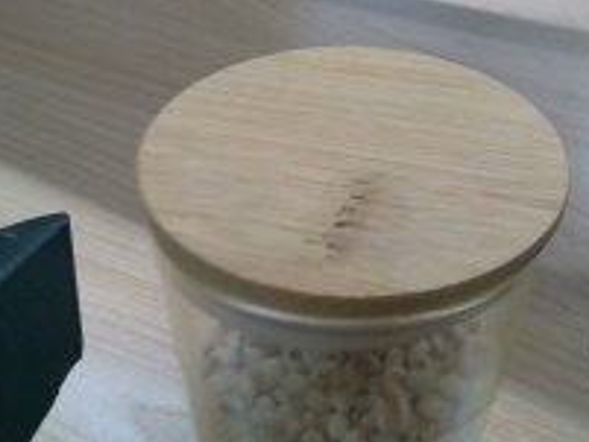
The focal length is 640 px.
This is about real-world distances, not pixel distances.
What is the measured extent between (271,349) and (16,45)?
28.8cm

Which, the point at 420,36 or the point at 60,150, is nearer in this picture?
the point at 60,150

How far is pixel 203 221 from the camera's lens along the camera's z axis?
90 mm

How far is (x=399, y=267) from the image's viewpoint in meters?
0.082

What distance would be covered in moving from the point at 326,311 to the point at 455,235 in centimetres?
2.1

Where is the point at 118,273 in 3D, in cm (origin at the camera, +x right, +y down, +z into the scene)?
(-5.4, 1.6, 19.6)

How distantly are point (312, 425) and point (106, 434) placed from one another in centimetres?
7.6

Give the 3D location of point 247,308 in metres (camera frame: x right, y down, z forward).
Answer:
(-0.006, 0.012, 0.086)

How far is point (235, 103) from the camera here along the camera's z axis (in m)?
0.113

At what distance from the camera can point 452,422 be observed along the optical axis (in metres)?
0.104

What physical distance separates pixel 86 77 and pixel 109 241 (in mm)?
118

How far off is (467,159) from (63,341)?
0.216 ft

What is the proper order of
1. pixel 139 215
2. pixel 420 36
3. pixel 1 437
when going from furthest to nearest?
pixel 420 36, pixel 139 215, pixel 1 437

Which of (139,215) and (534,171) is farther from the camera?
(139,215)

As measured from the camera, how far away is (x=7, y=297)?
7.5cm

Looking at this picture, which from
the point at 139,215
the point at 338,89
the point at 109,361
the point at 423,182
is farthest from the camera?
the point at 139,215

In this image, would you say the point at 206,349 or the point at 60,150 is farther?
the point at 60,150

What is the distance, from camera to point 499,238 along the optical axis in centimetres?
8.6

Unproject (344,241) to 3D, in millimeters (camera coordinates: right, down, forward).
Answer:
(7, 3, 86)

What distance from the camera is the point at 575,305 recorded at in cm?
18.4

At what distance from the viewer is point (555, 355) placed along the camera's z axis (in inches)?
6.71

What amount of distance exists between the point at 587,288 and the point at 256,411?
128 millimetres

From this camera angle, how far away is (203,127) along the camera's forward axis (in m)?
0.108
